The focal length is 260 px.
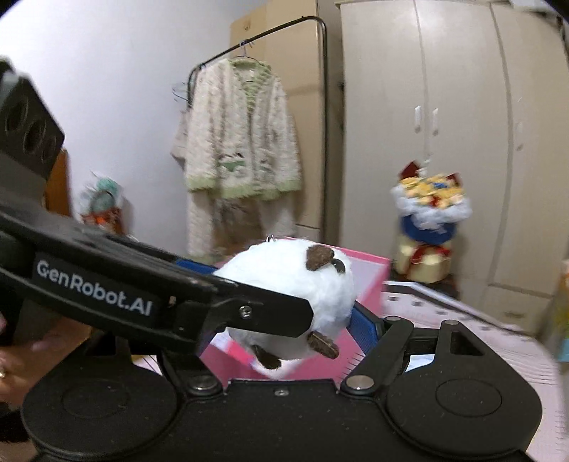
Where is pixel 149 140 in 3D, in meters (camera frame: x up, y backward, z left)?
(0.618, -1.327, 0.774)

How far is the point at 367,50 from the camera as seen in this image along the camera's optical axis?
33.72 inches

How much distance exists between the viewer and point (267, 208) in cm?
137.8

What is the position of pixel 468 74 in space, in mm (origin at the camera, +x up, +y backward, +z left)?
(656, -655, -716)

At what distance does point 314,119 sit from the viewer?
1.205 m

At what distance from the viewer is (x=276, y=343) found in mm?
125

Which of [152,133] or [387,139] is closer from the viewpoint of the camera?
[387,139]

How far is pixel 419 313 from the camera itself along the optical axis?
440 millimetres

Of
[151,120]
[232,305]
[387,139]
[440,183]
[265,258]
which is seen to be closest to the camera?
[232,305]

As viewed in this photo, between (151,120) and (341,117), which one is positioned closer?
(341,117)

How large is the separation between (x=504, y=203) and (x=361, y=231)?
2.100 feet

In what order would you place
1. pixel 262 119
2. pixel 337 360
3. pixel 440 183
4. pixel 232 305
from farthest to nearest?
1. pixel 262 119
2. pixel 440 183
3. pixel 337 360
4. pixel 232 305

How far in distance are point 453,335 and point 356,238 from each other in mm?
1108

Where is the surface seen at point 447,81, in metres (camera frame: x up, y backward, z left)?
(0.633, -0.721, -0.637)

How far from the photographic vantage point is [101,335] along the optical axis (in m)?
0.071

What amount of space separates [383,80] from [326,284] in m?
1.092

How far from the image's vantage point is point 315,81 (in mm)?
1137

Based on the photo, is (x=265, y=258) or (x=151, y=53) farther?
(x=151, y=53)

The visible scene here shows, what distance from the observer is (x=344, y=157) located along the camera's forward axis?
1.080 m

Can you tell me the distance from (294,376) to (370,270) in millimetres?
259

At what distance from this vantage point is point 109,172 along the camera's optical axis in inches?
47.43

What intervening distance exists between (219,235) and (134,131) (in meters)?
0.845

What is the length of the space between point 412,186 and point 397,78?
1.632ft
